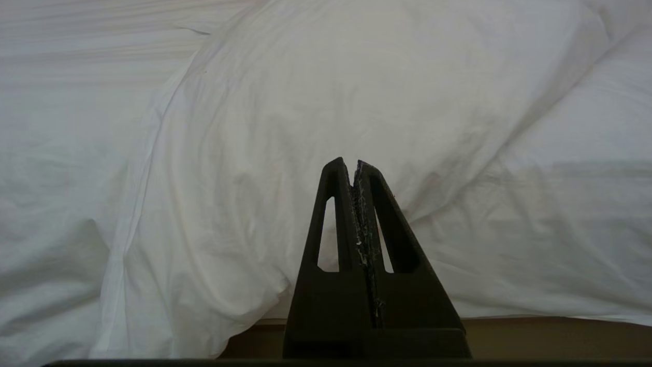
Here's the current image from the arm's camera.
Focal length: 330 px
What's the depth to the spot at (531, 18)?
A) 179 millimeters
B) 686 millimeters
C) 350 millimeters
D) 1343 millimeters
C) 350 millimeters
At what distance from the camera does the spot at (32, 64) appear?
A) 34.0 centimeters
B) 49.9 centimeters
B) 49.9 centimeters
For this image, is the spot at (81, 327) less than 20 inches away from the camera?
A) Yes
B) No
A) Yes
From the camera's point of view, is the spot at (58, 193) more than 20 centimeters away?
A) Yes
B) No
A) Yes
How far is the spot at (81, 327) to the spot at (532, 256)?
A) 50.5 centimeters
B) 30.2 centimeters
A) 50.5 centimeters
